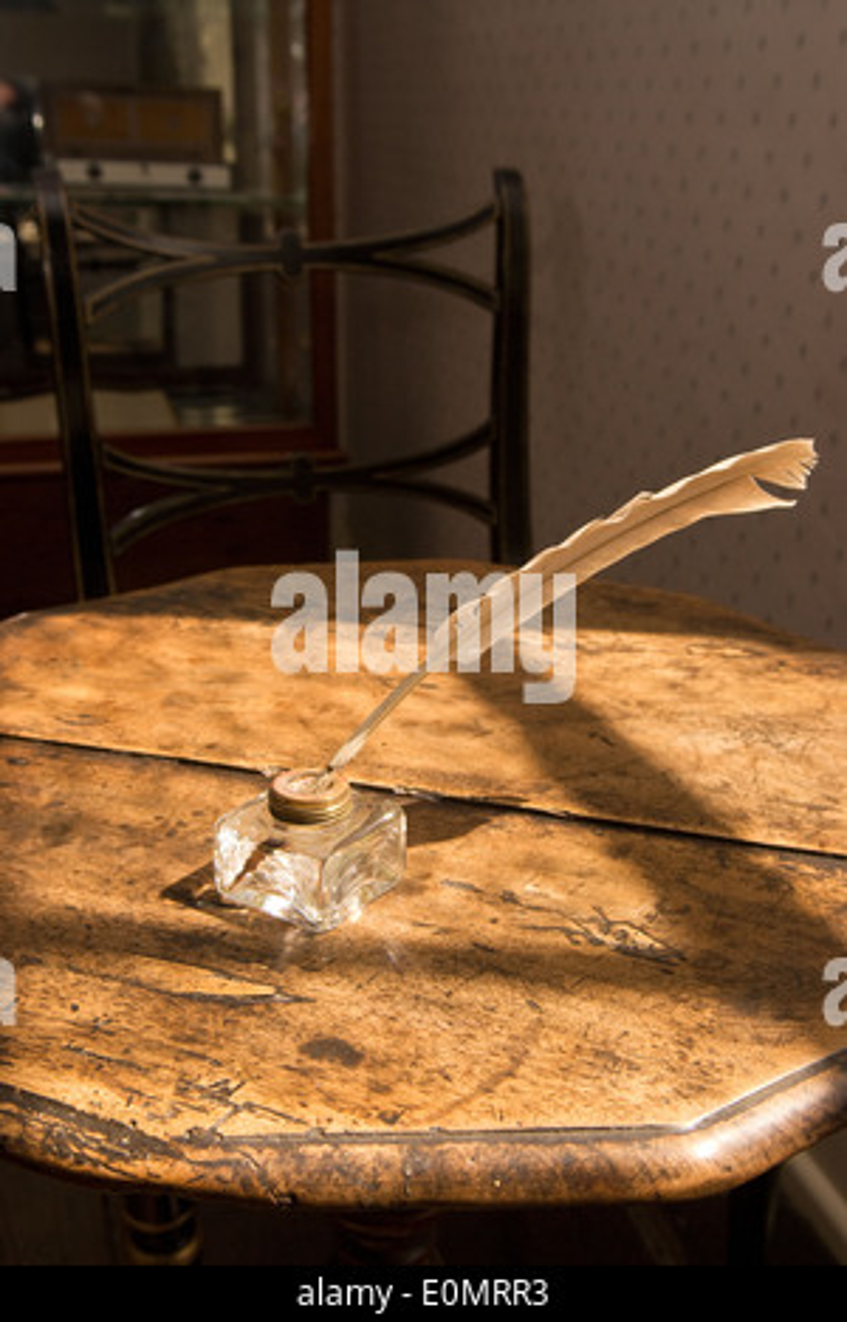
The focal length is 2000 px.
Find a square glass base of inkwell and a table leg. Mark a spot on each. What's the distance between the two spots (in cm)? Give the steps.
Square glass base of inkwell: at (311, 851), depth ≈ 81.5 cm
Table leg: at (388, 1238), depth ≈ 108.4 cm
Offset in the image plane ≈ 23.7 cm
Depth offset = 108.4 - 81.5 = 26.9 cm
Total distance = √(offset in the image plane² + depth offset²) = √(23.7² + 26.9²) = 35.9 cm
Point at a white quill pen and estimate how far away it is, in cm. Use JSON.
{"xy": [611, 549], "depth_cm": 85.2}
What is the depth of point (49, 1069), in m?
0.743
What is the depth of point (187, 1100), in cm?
73.1
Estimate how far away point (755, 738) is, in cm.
96.1
